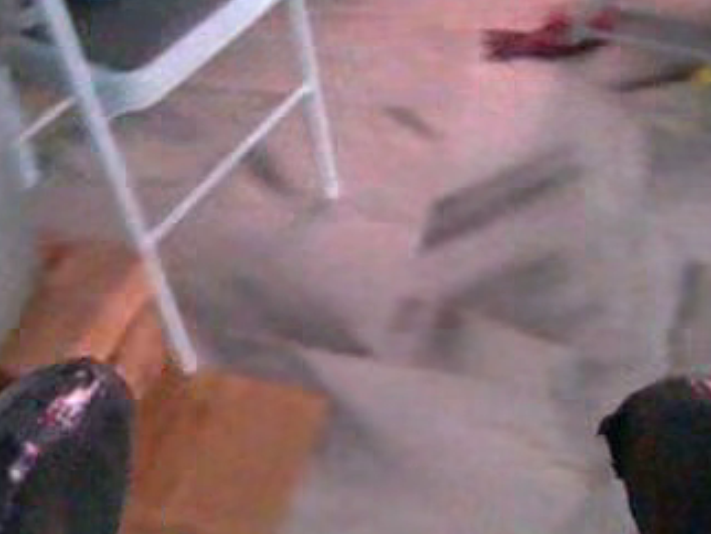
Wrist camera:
From the lens, the surface at (667, 400) is about 10 cm away.
The distance between the camera and the surface at (285, 449) comes out to 104 cm.
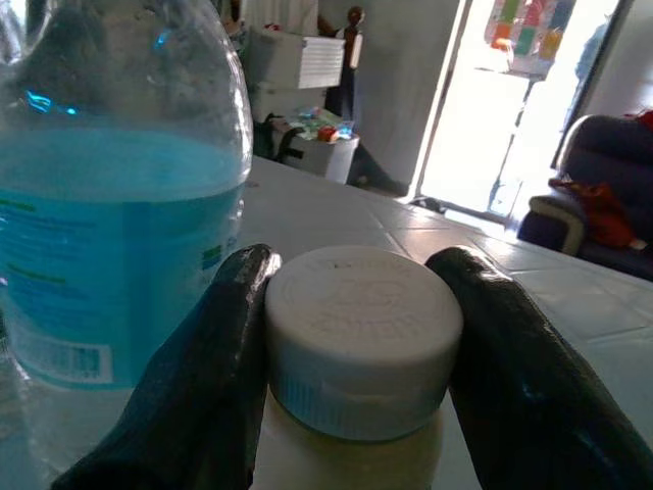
From the lens, the surface at (405, 458) is about 7 cm away.
The distance between the camera and the surface at (73, 239) comes out to 9 cm.
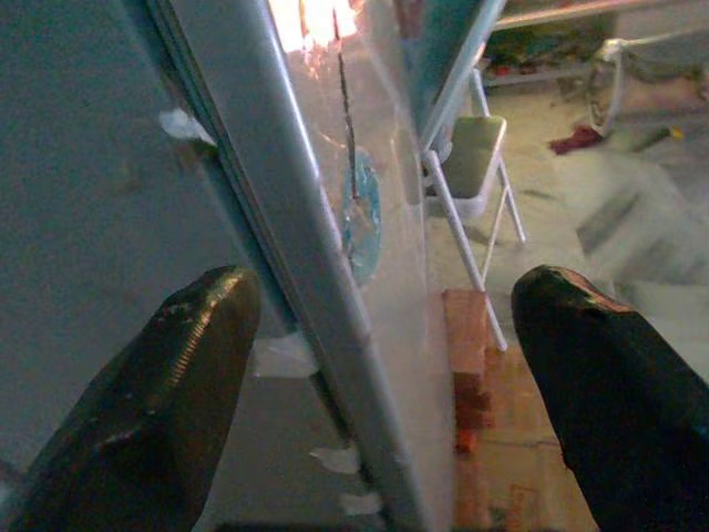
From the lens, the surface at (203, 139) is about 18 cm away.
The distance between the camera and the surface at (289, 72) comes out to 18 cm.
